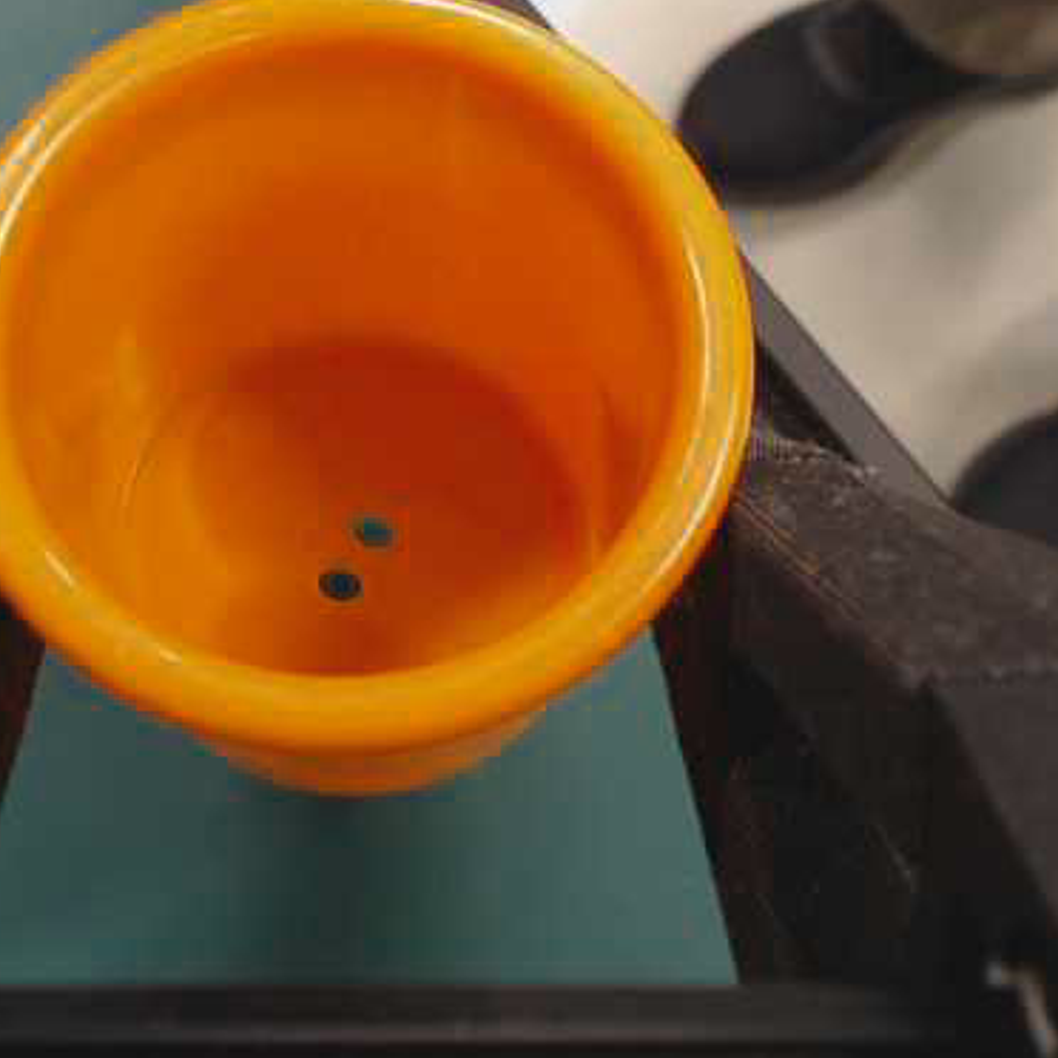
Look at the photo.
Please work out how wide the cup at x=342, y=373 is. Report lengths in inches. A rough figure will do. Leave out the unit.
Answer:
2
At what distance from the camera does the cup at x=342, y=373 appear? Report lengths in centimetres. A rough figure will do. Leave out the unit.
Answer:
16
